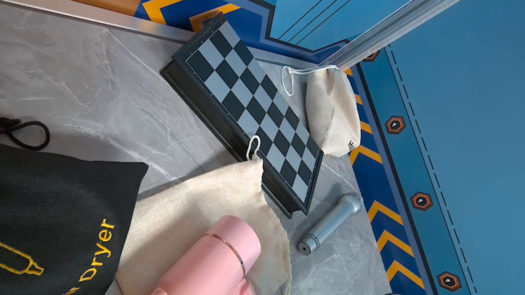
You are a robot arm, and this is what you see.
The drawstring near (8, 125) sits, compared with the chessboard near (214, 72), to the left in the photo.
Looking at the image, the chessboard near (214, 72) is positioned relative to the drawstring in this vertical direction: up.
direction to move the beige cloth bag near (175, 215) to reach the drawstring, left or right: left
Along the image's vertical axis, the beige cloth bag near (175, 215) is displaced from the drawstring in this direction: down.
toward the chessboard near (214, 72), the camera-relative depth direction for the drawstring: farther
